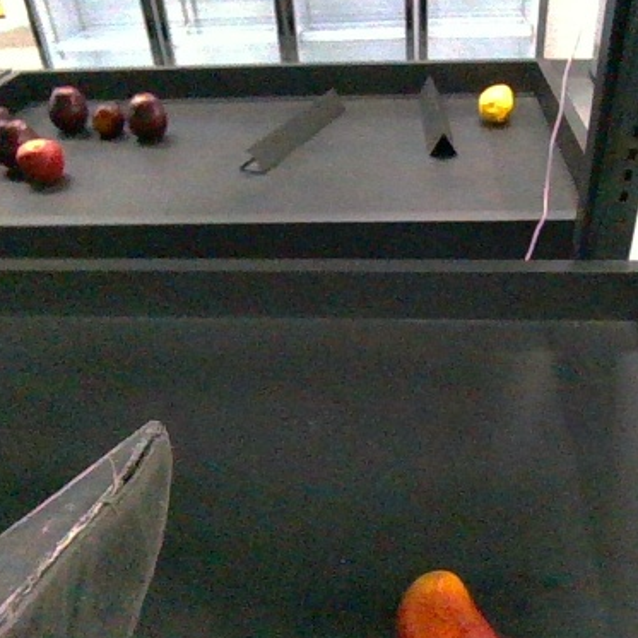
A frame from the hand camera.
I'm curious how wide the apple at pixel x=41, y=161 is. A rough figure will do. ~3 inches
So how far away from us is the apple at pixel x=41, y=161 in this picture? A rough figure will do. ~46 inches
